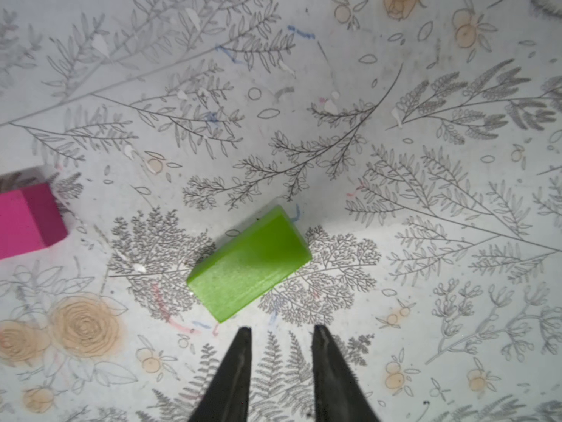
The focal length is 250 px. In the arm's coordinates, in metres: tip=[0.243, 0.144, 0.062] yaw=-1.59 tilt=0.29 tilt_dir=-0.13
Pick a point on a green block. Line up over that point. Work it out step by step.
Green block: pixel (249, 262)
Going straight down, the gripper lands at: (281, 285)
Error right in the picture ≈ -0.016 m
Error up in the picture ≈ 0.012 m
Picture right, in the arm's axes = (cos(yaw), sin(yaw)) = (cos(-1.59), sin(-1.59)) = (-0.019, -1.000)
Picture up, in the arm's axes = (-sin(yaw), cos(yaw)) = (1.000, -0.019)
Move = error right * picture right + error up * picture up = -0.016 * (-0.019, -1.000) + 0.012 * (1.000, -0.019) = (0.012, 0.016) m
Target = tip + move = (0.243, 0.144) + (0.012, 0.016) = (0.255, 0.160) m
Distance to move = sqrt(0.012^2 + 0.016^2) = 0.02000 m
Lined up before moving (within 0.02 m)? 0.02000 >= 0.02, so no
